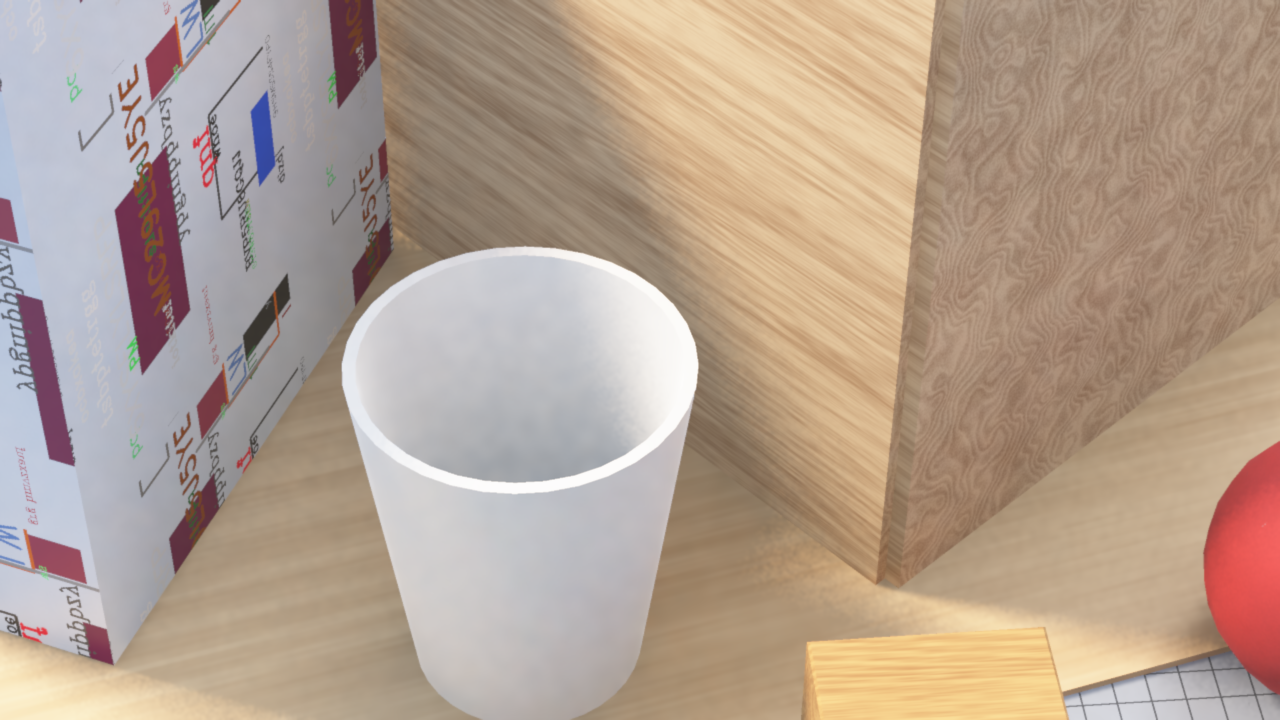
| camera-to-cup at 523,411 distance | 668 millimetres |
| the spot at pixel 974,625–the cup at 523,411 distance | 127 millimetres |
| more distant: the spot at pixel 763,0 or the spot at pixel 1226,321 | the spot at pixel 1226,321 |
| est. distance the spot at pixel 823,393 to the spot at pixel 209,402 | 155 millimetres |
| the spot at pixel 357,285 depth value | 763 millimetres |
| the spot at pixel 763,0–the spot at pixel 702,60 distance | 33 millimetres |
| the spot at pixel 1226,321 to the spot at pixel 357,285 straight line | 244 millimetres |
